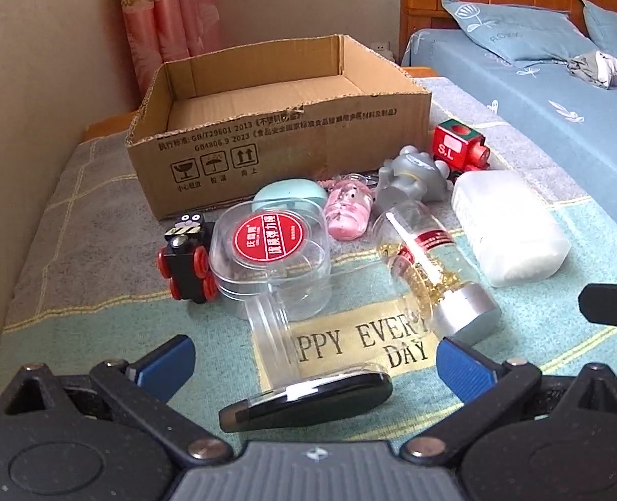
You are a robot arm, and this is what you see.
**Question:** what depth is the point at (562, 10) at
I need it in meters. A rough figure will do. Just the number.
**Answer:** 1.15

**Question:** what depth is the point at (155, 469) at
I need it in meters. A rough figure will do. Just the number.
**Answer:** 0.05

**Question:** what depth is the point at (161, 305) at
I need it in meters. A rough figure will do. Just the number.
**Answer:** 0.25

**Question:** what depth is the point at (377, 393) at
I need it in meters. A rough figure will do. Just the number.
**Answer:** 0.17

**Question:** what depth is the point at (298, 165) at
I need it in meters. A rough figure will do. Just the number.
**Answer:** 0.30

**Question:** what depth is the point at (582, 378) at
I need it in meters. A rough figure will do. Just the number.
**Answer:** 0.07

